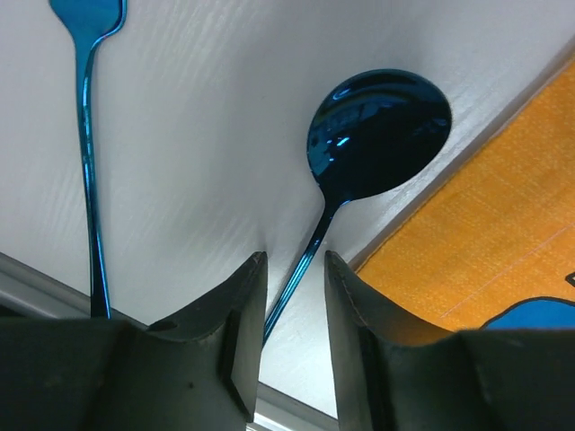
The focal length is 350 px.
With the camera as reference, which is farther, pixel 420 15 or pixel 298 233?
pixel 298 233

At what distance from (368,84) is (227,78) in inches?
1.78

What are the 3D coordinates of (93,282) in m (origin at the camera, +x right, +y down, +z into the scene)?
(-0.095, 0.032, 0.168)

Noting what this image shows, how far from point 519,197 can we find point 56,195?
0.594 feet

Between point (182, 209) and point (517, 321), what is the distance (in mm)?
155

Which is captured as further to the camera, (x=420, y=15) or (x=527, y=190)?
(x=527, y=190)

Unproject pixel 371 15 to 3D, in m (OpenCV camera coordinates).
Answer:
(0.023, -0.058, 0.100)

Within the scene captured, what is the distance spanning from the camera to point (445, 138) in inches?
4.01

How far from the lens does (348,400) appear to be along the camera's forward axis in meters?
0.071

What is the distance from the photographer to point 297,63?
0.109 metres

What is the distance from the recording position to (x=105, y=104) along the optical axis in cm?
12.2

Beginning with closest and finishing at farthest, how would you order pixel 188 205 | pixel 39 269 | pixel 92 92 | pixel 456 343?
pixel 456 343
pixel 92 92
pixel 188 205
pixel 39 269

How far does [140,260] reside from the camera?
16.0cm

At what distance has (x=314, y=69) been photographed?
109 millimetres

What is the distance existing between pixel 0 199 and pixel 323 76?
14.6cm

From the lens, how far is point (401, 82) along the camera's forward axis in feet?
0.323

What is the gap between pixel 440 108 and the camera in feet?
0.317

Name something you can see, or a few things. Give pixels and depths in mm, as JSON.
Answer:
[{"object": "blue spoon", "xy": [377, 135], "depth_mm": 104}, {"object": "blue fork", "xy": [87, 135], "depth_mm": 127}]
